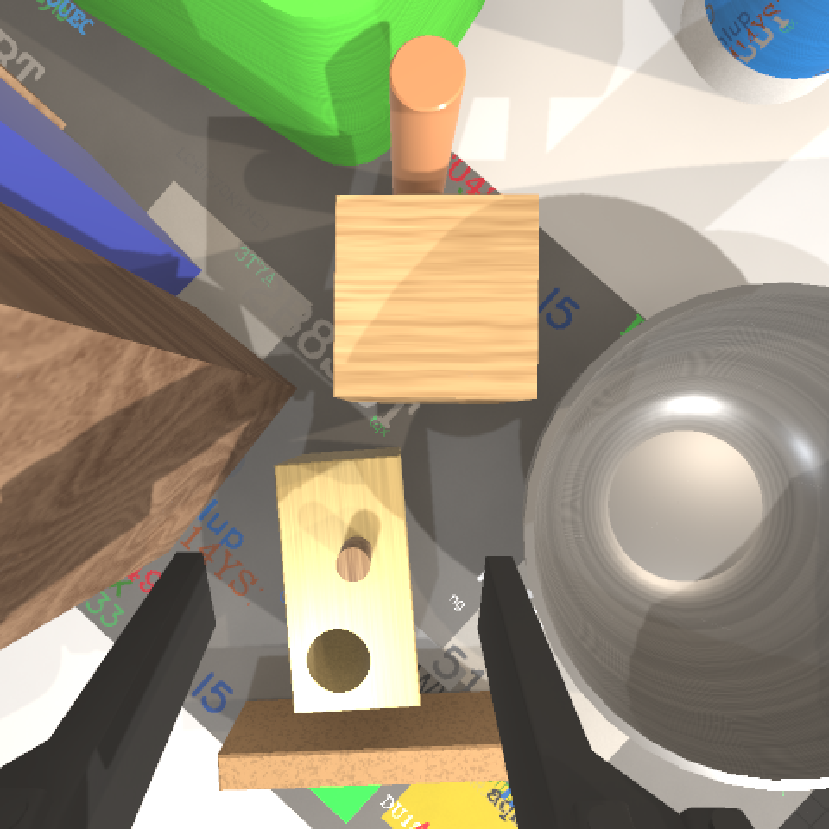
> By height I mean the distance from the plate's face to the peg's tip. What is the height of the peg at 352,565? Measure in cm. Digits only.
1.3
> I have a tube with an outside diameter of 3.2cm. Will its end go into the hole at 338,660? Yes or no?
No.
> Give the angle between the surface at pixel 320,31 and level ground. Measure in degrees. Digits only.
90
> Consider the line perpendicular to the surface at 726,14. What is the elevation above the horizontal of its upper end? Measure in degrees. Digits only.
0
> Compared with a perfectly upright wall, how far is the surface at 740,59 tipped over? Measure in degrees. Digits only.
1
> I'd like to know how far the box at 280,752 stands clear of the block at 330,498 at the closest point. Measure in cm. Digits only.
2.1
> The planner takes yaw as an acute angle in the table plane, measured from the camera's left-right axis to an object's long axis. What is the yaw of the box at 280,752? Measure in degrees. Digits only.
4
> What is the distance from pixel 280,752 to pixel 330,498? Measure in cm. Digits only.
9.4
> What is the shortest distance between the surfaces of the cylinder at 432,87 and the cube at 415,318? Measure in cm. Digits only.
1.3
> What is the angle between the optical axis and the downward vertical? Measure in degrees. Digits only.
2
